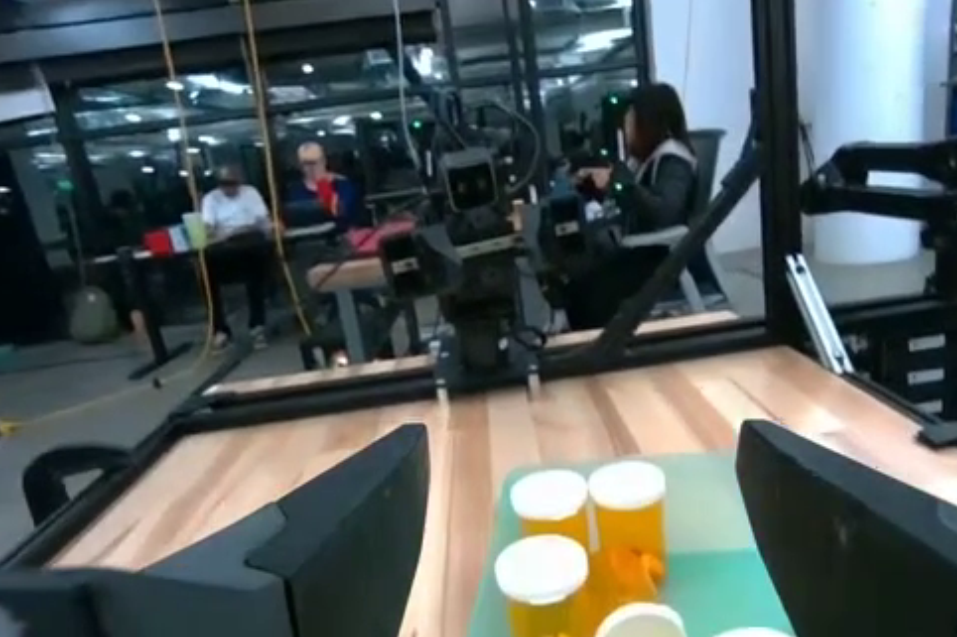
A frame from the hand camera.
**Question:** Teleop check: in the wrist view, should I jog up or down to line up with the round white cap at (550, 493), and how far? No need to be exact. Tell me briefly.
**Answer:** 161 millimetres down in the wrist view.

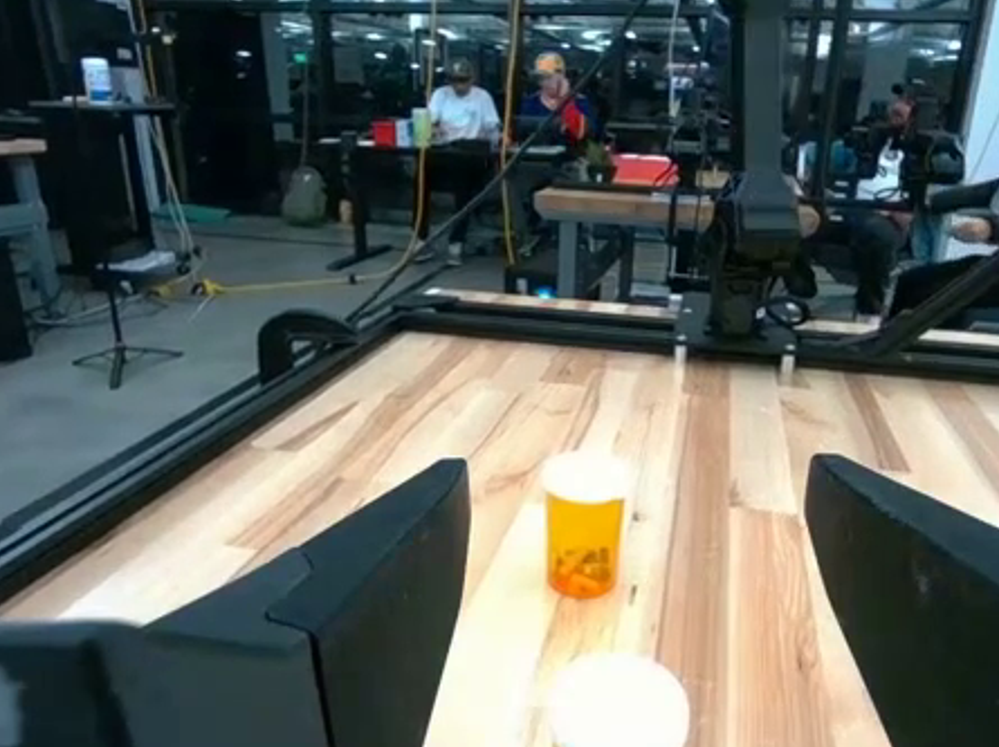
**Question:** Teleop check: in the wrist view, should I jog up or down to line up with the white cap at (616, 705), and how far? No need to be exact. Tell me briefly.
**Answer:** 125 millimetres down in the wrist view.

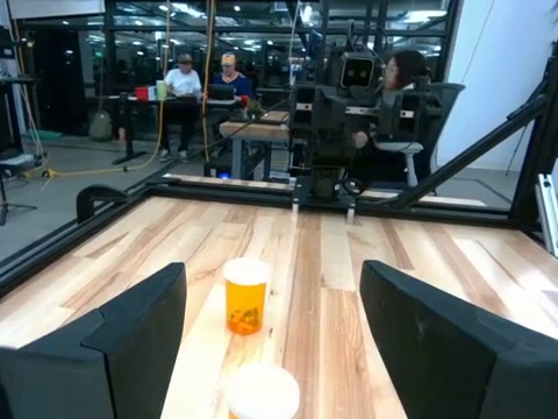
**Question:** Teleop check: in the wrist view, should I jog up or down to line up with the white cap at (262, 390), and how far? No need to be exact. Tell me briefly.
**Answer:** 125 millimetres down in the wrist view.

